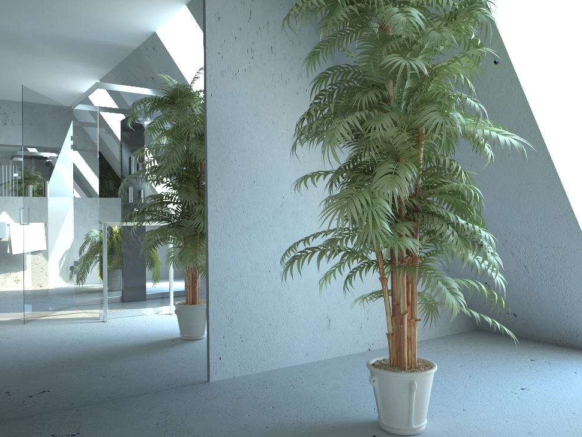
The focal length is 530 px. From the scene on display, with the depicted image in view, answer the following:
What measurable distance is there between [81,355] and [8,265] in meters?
0.53

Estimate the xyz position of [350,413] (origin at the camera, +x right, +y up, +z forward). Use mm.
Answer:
(263, -861, 2351)

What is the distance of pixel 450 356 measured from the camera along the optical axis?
3313mm

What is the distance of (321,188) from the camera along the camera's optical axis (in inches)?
129

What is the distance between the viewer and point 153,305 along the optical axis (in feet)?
8.84

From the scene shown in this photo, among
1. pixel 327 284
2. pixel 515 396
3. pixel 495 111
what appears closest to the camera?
pixel 515 396

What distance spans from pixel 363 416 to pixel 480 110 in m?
1.38

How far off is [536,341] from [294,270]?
1.84 meters

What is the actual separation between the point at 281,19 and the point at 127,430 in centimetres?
233

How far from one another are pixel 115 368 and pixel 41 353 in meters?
0.35

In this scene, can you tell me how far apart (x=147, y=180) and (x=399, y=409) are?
1600 mm

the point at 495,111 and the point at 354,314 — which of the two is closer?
the point at 495,111

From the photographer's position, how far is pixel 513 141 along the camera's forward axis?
1.80m

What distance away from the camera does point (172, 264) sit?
108 inches

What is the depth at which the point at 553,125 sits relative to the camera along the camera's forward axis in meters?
2.71

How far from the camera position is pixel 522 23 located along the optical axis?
257 cm

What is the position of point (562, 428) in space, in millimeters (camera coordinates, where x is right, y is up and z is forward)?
(1096, -849, 2153)

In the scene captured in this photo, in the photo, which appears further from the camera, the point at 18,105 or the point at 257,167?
the point at 257,167

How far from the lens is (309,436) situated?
2.11 m

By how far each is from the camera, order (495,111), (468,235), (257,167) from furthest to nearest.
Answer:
(257,167), (495,111), (468,235)

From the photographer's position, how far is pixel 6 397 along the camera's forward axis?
7.62 ft

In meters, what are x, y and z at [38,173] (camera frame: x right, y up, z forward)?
(-1.14, 0.20, 2.40)
